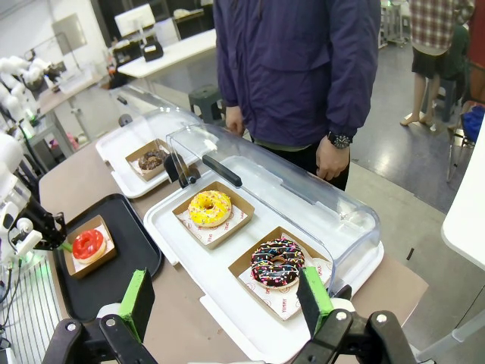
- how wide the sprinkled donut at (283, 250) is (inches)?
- ~3.7 in
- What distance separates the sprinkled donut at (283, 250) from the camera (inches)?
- ~18.4 in
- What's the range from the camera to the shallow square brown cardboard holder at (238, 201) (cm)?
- ~60.4 cm
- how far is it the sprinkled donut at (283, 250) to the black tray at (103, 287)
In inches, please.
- ~15.5 in
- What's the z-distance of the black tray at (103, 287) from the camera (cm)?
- ~51.9 cm
